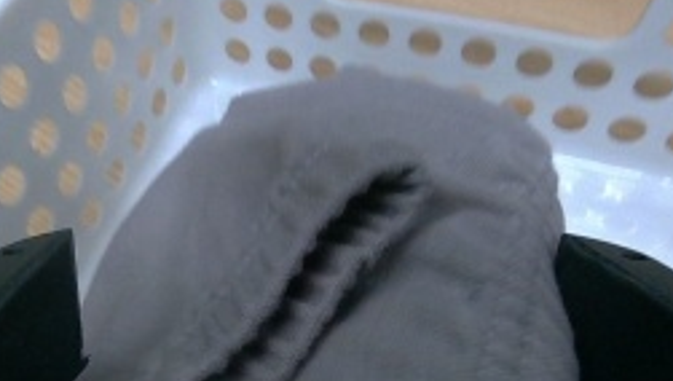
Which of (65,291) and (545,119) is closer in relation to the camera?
(65,291)

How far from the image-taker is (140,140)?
0.17 metres

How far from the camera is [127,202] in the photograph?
163mm

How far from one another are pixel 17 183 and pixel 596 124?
5.78 inches

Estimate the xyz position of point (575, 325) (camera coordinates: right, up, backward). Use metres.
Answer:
(0.035, -0.020, -0.091)

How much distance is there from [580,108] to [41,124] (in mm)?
136

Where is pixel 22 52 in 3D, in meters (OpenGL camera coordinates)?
(-0.064, 0.028, -0.113)

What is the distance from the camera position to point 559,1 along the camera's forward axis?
22.6cm

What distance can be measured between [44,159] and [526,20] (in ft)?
0.56

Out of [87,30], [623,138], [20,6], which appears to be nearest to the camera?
[20,6]

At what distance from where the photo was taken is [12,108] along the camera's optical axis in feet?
0.37

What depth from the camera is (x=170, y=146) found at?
0.583 feet

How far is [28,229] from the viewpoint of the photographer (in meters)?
0.12

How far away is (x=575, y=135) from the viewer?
0.17 m

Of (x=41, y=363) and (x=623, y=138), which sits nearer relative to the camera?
(x=41, y=363)

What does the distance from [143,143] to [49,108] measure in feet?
0.14

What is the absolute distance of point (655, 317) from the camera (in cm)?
7.8

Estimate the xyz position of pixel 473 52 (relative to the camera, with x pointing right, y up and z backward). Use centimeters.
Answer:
(3.5, 3.6, -16.3)

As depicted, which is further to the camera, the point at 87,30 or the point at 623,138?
the point at 623,138

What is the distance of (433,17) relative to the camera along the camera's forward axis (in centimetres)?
16.1

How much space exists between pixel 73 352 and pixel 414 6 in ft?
0.59

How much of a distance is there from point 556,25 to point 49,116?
0.17 meters

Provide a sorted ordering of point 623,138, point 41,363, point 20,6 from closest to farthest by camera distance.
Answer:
point 41,363
point 20,6
point 623,138
